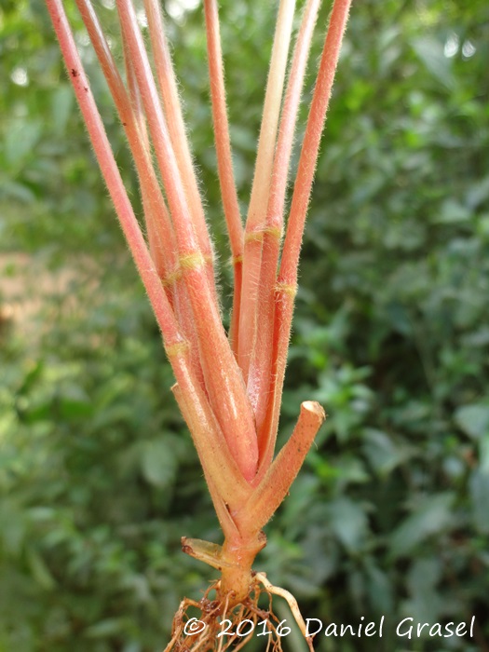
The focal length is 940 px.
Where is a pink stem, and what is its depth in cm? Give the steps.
Location: (281, 470)
Edge pixels: (246, 531), (319, 405)
Size in the image = sqrt((319 - 246)^2 + (531 - 405)^2) = 146 px
Real size: about 2.9 cm
Distance from the camera = focal length * real size / size in the image = 940 * 2.9 / 146 = 18.7 cm
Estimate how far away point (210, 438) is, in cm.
19.0
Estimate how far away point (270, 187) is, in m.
0.20
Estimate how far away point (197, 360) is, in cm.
19.9
